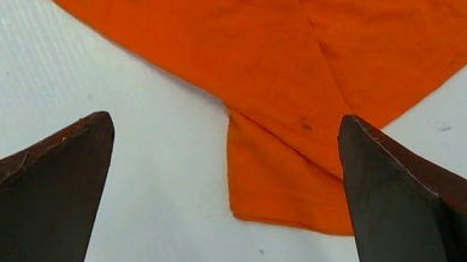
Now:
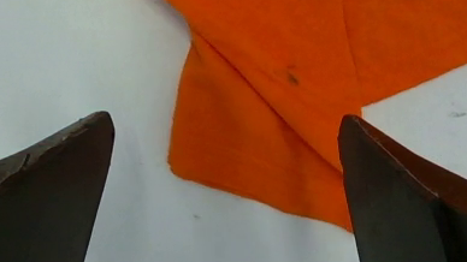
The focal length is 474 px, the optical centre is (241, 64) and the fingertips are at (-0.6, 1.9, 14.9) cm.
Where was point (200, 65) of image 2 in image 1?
[238, 131]
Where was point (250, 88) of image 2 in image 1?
[278, 140]
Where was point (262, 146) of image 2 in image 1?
[298, 182]
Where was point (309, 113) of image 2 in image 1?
[325, 149]
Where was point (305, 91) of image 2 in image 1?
[318, 134]
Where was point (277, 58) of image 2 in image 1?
[291, 114]
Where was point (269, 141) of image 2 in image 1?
[302, 177]
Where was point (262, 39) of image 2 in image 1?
[278, 103]
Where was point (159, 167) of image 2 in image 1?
[225, 216]
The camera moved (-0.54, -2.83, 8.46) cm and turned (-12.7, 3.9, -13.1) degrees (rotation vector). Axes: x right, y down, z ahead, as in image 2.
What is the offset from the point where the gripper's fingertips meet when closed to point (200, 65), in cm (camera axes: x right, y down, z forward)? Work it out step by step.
Same point in image 1: (238, 131)
Lens distortion: small
With the camera's turn undone = (238, 131) rotated by (12.7, -3.9, 13.1) degrees = (203, 20)
Disparity in y = 20 - 65 = -45 px
Pixels from centre = 20 - 64 = -44 px
Depth = (focal length * move down - pixels from centre * move ahead) / disparity = (474 * (-2.83) - (-44) * 8.46) / (-45) = (-1341.42 - (-372.24)) / (-45) = -969.18 / (-45) = 21.5 cm
Right of the camera = (x - centre x) * depth / focal length = (200 - 241) * 21.5 / 474 = -1.9 cm
Down from the camera = (y - centre y) * depth / focal length = (65 - 64) * 21.5 / 474 = 0.0 cm
Offset = (right, down, depth) - fingertips = (-1.9, 0.0, 21.5) - (-0.6, 1.9, 14.9) = (-1.3, -1.9, 6.6) cm
Would the fingertips close on that exact spot? no
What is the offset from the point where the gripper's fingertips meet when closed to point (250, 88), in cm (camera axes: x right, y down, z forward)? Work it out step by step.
Same point in image 1: (278, 140)
Lens distortion: small
With the camera's turn undone = (278, 140) rotated by (12.7, -3.9, 13.1) degrees = (240, 38)
Disparity in y = 38 - 88 = -50 px
Pixels from centre = 38 - 64 = -26 px
Depth = (focal length * move down - pixels from centre * move ahead) / disparity = (474 * (-2.83) - (-26) * 8.46) / (-50) = (-1341.42 - (-219.96)) / (-50) = -1121.46 / (-50) = 22.4 cm
Right of the camera = (x - centre x) * depth / focal length = (250 - 241) * 22.4 / 474 = 0.4 cm
Down from the camera = (y - centre y) * depth / focal length = (88 - 64) * 22.4 / 474 = 1.1 cm
Offset = (right, down, depth) - fingertips = (0.4, 1.1, 22.4) - (-0.6, 1.9, 14.9) = (1.0, -0.8, 7.5) cm
Would the fingertips close on that exact spot? no
